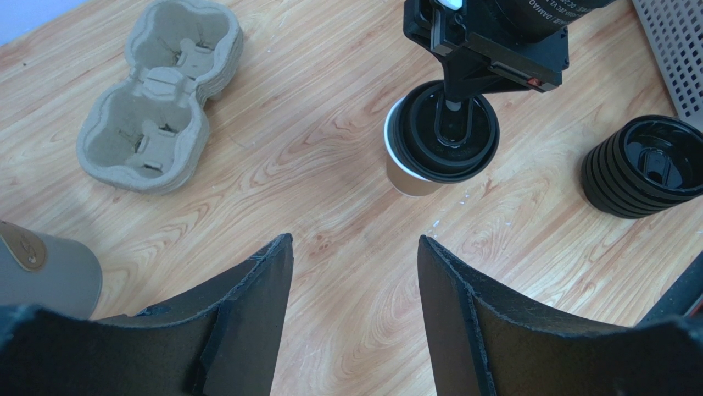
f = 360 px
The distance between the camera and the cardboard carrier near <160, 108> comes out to 35.4 centimetres.
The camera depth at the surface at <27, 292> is 27.0 centimetres.
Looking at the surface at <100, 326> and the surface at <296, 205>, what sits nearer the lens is the surface at <100, 326>.
